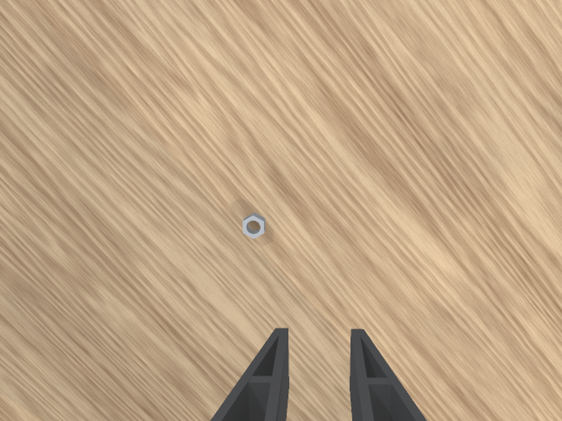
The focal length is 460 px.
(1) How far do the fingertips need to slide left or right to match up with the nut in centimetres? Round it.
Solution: left: 3 cm
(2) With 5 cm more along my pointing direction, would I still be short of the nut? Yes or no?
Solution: yes
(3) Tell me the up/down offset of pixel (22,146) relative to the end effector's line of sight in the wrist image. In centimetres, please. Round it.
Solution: up: 4 cm
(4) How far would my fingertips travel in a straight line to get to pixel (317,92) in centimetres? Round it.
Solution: ~11 cm
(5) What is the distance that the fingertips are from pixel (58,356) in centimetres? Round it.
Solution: ~17 cm
